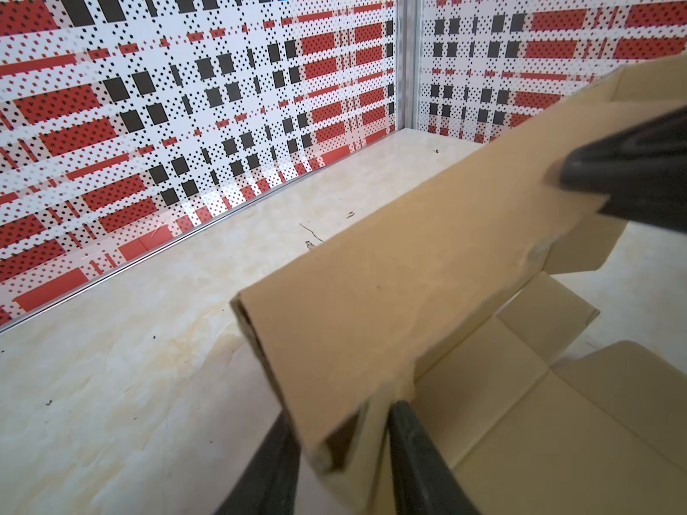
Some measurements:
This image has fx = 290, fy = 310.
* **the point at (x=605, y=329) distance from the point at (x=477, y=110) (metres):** 0.463
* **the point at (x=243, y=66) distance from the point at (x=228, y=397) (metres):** 0.417
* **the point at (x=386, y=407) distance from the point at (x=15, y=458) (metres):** 0.297
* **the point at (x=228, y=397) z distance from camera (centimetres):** 22.7
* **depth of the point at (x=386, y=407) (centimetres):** 8.2
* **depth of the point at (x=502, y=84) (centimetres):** 51.0
